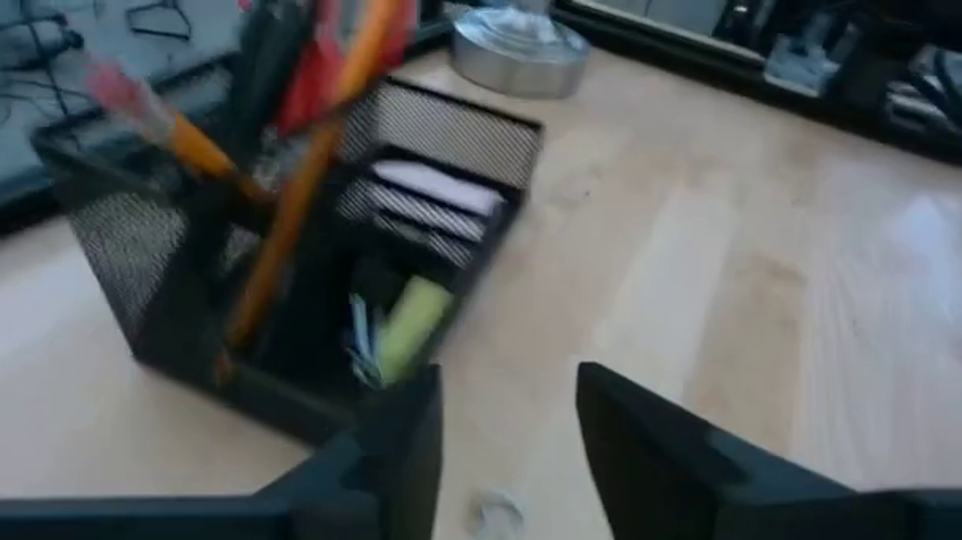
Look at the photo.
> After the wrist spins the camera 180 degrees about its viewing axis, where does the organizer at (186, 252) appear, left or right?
right
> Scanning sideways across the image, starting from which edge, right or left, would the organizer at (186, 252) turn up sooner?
left
